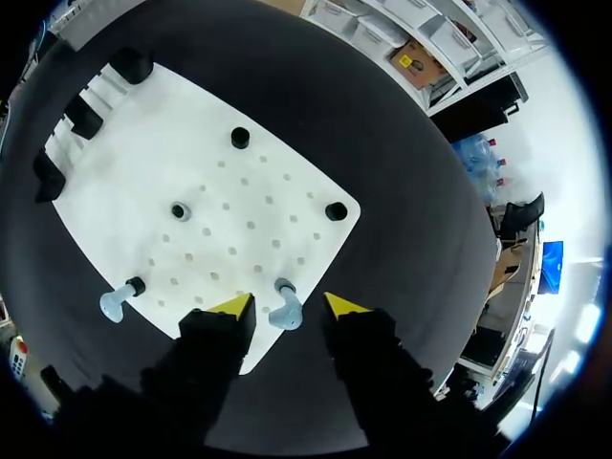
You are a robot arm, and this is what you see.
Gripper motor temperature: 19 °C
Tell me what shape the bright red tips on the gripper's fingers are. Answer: The tips on the gripper's fingers are yellow rather than red, and they look roughly triangular.
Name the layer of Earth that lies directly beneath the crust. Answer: The mantle
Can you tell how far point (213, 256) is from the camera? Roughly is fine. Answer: 0.12 m
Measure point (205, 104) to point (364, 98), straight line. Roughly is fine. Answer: 0.15 m
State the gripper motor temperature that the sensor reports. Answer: 19 °C
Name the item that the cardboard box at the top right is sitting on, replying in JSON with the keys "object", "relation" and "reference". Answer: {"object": "cardboard box", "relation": "on", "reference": "white shelf"}
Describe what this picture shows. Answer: A fisheye view shows a gripper with two yellow-tipped fingers over a white board with rows of grey dots, black pegs and pale blue pieces on a dark table, with shelves and a desk in the background.
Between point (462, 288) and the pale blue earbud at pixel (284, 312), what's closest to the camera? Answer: the pale blue earbud at pixel (284, 312)
